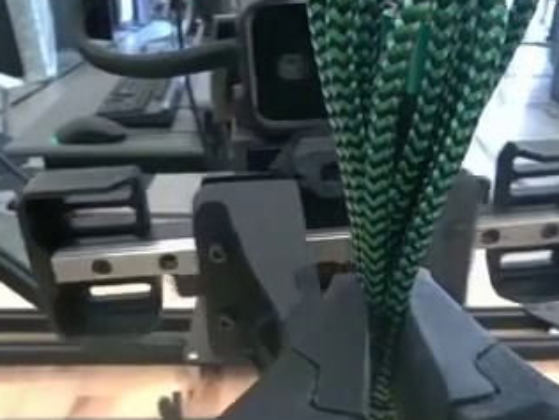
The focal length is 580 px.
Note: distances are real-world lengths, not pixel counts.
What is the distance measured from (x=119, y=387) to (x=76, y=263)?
44.4 centimetres

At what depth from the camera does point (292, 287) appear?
0.145 metres

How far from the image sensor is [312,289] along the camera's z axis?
0.145 m

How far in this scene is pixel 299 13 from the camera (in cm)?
16.8

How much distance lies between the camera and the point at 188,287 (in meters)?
0.196

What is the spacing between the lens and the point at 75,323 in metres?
0.189

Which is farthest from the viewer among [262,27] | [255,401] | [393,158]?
[262,27]

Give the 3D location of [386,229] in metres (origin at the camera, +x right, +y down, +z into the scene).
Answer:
(0.017, 0.003, 0.088)

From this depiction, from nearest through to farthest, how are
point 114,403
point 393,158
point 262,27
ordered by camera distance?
1. point 393,158
2. point 262,27
3. point 114,403

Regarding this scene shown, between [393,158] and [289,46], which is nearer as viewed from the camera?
[393,158]

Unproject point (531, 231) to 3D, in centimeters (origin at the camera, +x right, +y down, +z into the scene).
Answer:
(8.2, 0.7, 18.2)

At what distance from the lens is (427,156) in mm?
83

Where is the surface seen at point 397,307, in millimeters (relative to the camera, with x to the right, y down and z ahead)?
(18, 15, 88)

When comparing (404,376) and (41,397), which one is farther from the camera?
(41,397)

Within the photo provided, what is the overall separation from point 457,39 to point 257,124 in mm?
113

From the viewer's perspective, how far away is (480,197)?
165mm

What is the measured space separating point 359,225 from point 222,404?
50.5 cm

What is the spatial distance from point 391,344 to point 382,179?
0.97 inches

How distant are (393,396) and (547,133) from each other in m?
4.695

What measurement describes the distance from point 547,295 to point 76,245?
156 mm

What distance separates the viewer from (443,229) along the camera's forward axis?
0.155m

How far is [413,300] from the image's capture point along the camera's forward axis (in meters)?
0.090

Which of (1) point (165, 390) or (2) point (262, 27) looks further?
(1) point (165, 390)
